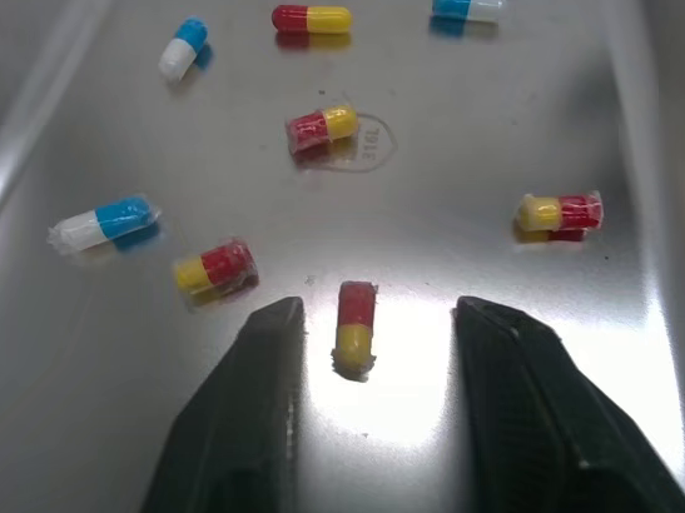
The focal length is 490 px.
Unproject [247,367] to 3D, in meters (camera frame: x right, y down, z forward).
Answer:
(-0.015, 0.017, 0.076)

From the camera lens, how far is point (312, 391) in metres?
0.095

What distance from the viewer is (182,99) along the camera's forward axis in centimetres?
13.1

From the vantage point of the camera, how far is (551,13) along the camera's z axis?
5.65 inches

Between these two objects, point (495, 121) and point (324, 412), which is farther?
point (495, 121)

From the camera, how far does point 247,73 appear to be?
0.443ft

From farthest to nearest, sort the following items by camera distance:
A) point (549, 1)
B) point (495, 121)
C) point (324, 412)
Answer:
point (549, 1), point (495, 121), point (324, 412)

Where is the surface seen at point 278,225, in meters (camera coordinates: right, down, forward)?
(-0.014, -0.007, 0.112)

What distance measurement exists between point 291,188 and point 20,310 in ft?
0.210

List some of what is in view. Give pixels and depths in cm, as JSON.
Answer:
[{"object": "red-and-yellow capsule", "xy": [355, 324], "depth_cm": 9.6}]

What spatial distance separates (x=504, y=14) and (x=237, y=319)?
0.116 metres

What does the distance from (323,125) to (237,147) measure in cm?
2.2

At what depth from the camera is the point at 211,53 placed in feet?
0.457

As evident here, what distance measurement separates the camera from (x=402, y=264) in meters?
0.107

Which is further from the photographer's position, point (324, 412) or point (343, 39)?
point (343, 39)

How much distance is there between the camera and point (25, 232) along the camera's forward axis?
11.3 cm

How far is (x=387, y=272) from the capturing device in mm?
106

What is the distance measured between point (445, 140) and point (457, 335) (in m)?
0.050
